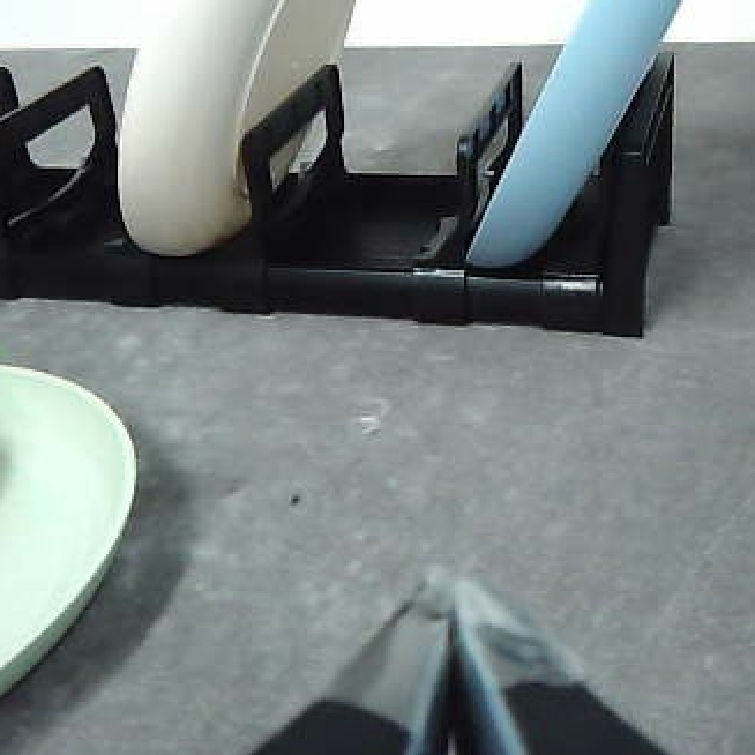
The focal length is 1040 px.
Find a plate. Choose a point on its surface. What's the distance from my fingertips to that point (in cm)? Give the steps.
Where the fingertips would meet: pixel (453, 604), depth ≈ 13.4 cm
Plate: pixel (608, 54), depth ≈ 33.2 cm
Forward = object depth − fingertip depth = 33.2 − 13.4 = 19.8 cm
Right of the fingertips ≈ 4.9 cm
Down from the fingertips ≈ -13.7 cm
Straight-line distance = √(forward² + right² + down²) = √(19.8² + 4.9² + (-13.7)²) = 24.6 cm
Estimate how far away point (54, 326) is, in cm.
46.2
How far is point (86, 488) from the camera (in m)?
0.342
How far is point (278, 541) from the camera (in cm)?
33.0
